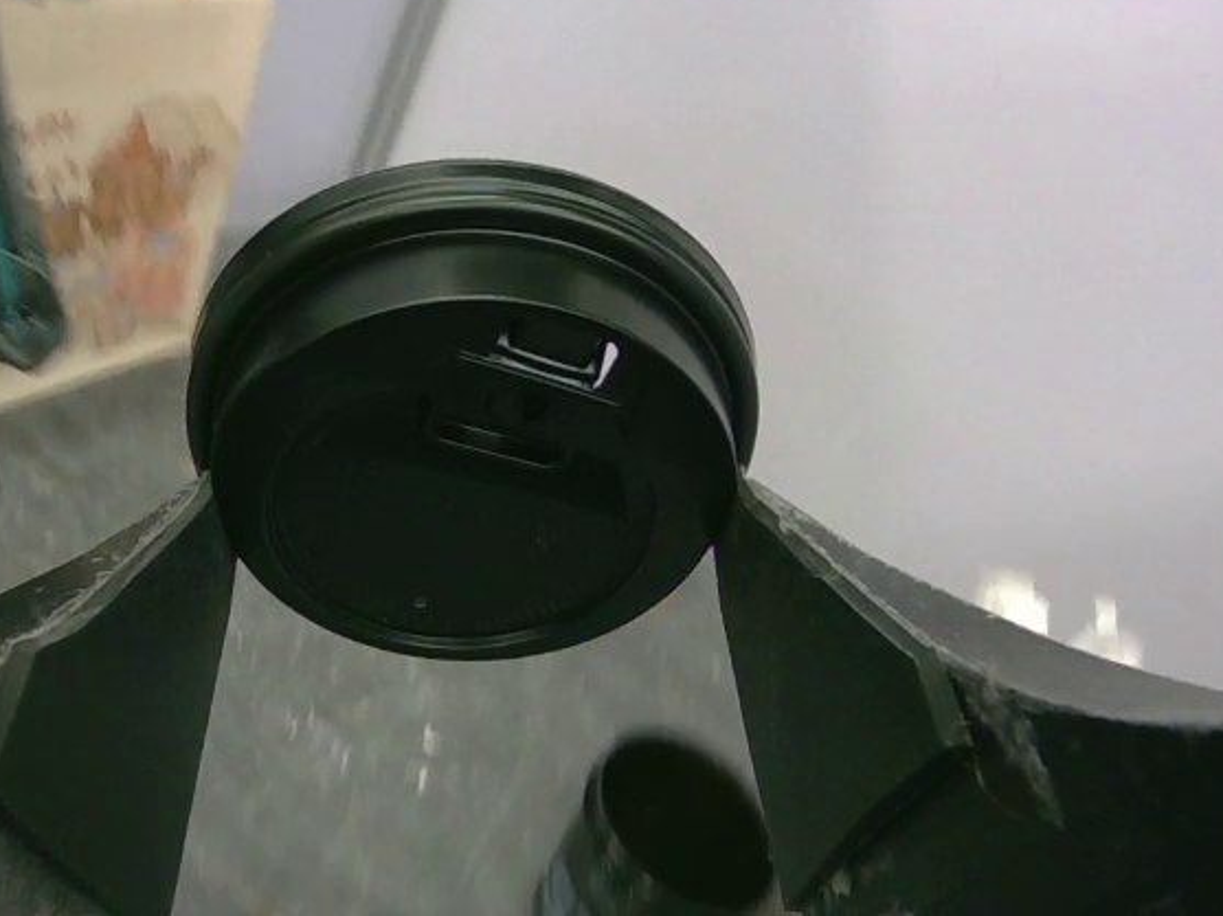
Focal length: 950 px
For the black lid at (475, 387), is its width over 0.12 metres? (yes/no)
no
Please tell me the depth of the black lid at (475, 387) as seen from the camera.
about 0.123 metres
